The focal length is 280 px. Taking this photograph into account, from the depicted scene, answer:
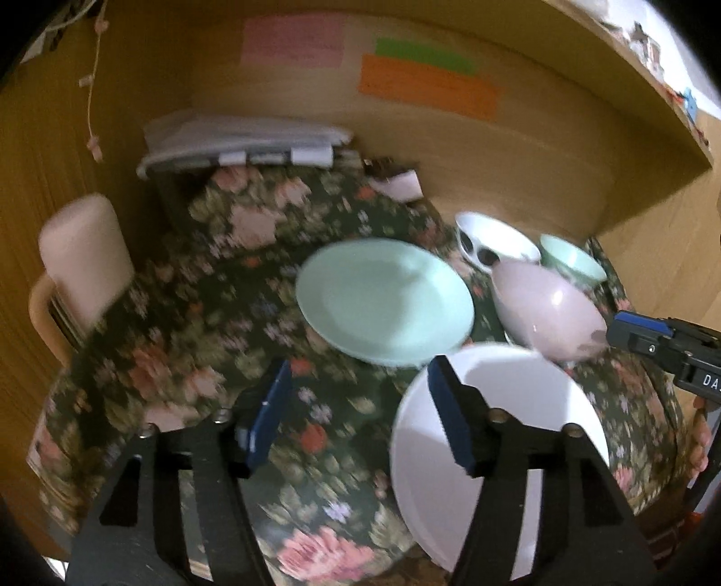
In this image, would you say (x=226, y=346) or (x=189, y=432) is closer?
(x=189, y=432)

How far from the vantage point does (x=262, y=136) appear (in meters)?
0.241

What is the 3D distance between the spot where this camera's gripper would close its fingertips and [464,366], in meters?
0.112

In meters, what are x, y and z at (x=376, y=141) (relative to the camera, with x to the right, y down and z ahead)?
(0.023, -0.218, 0.363)

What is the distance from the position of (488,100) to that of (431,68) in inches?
3.84

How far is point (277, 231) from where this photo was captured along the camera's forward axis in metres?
0.287

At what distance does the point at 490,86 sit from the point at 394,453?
45.7 centimetres

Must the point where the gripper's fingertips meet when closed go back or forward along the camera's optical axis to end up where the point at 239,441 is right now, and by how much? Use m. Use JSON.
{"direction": "back", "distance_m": 0.066}

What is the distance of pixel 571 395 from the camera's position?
0.602 feet

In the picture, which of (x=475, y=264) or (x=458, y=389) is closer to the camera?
(x=458, y=389)

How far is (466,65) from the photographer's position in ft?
0.899

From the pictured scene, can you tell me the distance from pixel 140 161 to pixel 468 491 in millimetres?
455

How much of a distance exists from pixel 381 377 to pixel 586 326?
254 mm

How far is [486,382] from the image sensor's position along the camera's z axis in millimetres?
203

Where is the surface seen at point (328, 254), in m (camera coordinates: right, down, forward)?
(-0.037, -0.042, 0.319)

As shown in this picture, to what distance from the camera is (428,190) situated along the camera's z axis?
413 millimetres

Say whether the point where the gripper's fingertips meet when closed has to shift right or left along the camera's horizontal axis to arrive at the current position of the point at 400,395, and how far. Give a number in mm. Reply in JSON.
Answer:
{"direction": "right", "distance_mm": 32}

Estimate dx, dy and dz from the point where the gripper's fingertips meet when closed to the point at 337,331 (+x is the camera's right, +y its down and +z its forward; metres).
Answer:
(-0.021, 0.003, 0.118)

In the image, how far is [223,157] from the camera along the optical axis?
8.61 inches

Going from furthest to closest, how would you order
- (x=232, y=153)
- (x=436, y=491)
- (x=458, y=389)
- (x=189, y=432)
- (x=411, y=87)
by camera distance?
(x=411, y=87)
(x=232, y=153)
(x=436, y=491)
(x=458, y=389)
(x=189, y=432)

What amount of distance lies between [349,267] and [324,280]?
40 millimetres

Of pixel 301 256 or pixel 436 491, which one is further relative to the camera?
pixel 301 256

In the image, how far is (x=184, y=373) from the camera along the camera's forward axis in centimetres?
18.9

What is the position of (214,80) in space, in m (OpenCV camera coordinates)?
(-0.219, -0.314, 0.279)

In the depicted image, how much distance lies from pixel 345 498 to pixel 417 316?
0.189 metres

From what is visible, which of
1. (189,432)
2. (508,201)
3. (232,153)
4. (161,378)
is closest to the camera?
(189,432)

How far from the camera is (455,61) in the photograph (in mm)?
272
